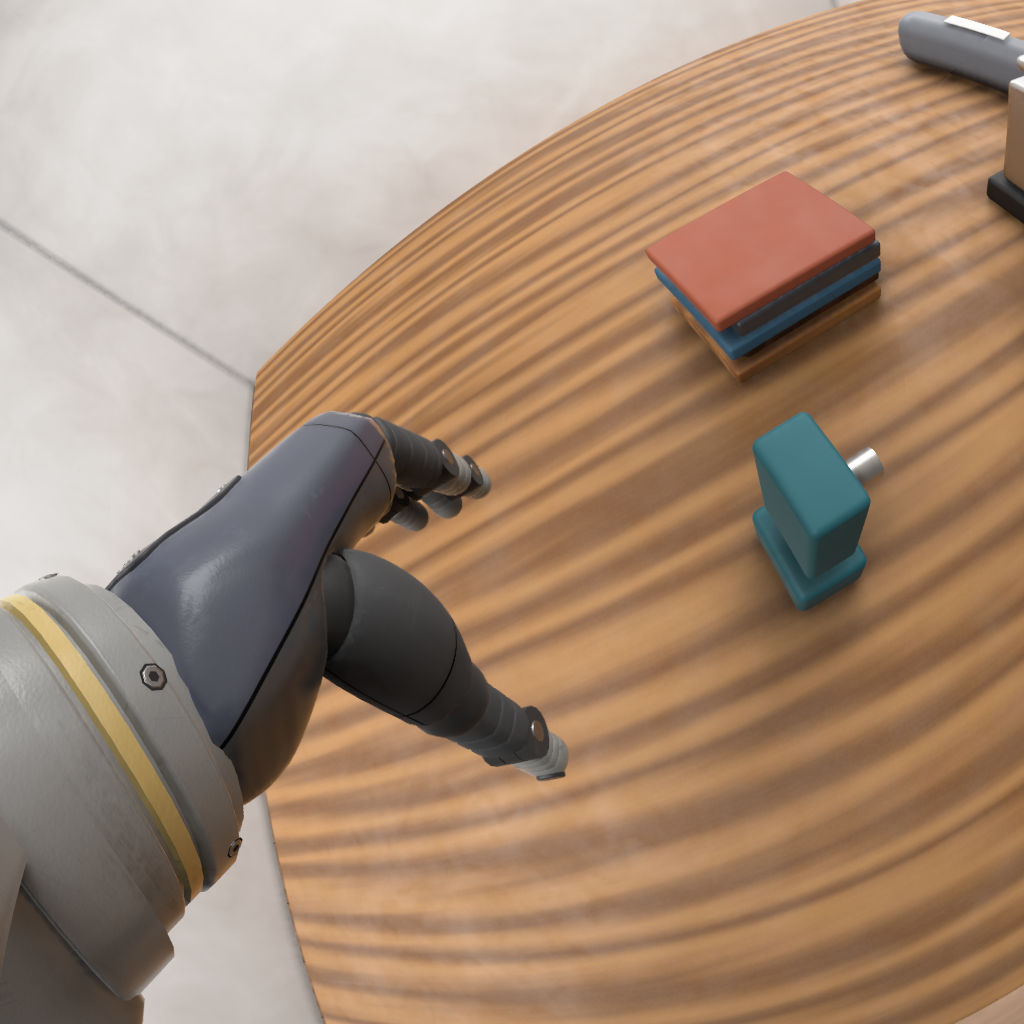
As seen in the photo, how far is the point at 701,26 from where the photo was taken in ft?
4.988

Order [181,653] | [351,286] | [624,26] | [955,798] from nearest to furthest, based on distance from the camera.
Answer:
[181,653] < [955,798] < [351,286] < [624,26]

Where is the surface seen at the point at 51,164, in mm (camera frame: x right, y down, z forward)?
(-1992, -1503, 1177)

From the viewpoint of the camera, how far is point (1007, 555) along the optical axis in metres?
0.195

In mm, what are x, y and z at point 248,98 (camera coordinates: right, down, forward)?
(-1073, -1685, 1397)

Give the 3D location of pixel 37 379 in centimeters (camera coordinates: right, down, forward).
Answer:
(-182.9, -51.1, 131.5)

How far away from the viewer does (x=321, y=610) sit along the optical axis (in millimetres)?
86

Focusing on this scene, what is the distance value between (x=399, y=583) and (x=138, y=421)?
2308 millimetres

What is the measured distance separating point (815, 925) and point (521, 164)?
33.16 inches

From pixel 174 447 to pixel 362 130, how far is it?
1.602m

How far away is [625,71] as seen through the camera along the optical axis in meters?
1.709

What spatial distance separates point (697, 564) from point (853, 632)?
106 mm

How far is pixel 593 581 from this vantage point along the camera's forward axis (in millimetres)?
335

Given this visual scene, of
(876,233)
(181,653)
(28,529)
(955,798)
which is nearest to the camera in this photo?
(181,653)

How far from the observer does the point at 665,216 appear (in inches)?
16.65

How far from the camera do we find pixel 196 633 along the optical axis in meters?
0.064

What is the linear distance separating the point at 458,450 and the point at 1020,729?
0.465 meters

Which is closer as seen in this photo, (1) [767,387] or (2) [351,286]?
(1) [767,387]

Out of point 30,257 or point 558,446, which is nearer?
point 558,446

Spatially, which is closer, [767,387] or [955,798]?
[955,798]

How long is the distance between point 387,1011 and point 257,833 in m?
1.452

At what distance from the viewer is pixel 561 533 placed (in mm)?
361

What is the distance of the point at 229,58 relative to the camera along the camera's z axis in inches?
48.00
